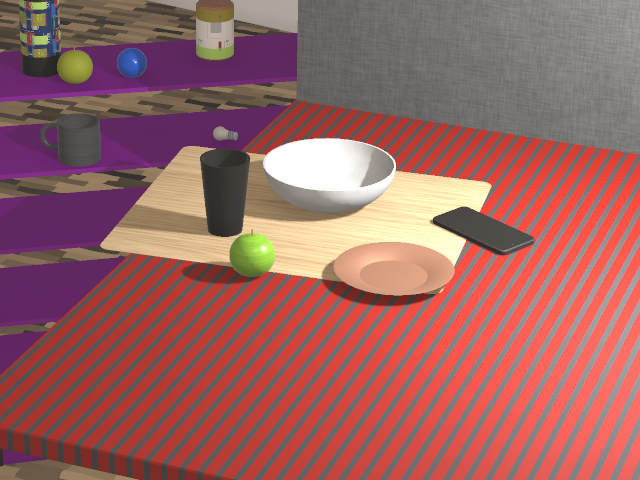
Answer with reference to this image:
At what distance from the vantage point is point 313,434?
2386 mm

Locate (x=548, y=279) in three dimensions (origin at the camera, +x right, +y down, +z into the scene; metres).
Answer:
(0.315, 0.054, 2.772)

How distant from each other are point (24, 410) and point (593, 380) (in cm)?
70.5

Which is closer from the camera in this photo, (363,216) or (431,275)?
(431,275)

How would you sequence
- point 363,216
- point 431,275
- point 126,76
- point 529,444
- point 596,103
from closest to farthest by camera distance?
point 529,444 < point 431,275 < point 363,216 < point 596,103 < point 126,76

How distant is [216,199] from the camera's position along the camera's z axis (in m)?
2.843

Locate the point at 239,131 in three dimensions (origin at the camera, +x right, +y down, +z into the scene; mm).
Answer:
(-161, -217, 4026)

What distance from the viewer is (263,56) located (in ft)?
13.013

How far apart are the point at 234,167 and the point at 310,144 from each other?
0.849 ft

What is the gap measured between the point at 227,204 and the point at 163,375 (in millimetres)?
409

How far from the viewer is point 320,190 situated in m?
2.879

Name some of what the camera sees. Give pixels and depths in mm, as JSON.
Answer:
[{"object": "plate", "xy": [393, 268], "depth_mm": 2783}, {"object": "phone", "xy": [483, 230], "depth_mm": 2891}]

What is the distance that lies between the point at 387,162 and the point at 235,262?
0.374 metres

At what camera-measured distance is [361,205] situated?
9.588ft

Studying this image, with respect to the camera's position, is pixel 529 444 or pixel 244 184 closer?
pixel 529 444

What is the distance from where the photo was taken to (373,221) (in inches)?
115.38

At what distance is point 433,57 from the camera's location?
328.2 cm

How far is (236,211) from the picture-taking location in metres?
2.858
